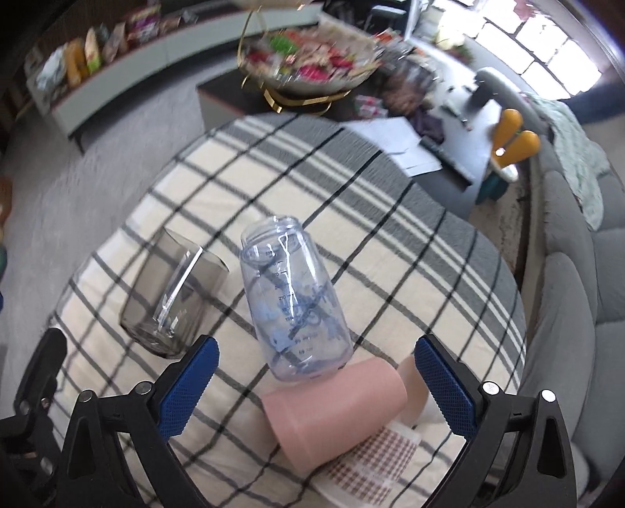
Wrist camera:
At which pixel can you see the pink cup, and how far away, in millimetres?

x=336, y=410, 147 millimeters

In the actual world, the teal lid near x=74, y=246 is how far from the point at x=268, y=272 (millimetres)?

I'd need a view that shows the teal lid, and this one doesn't.

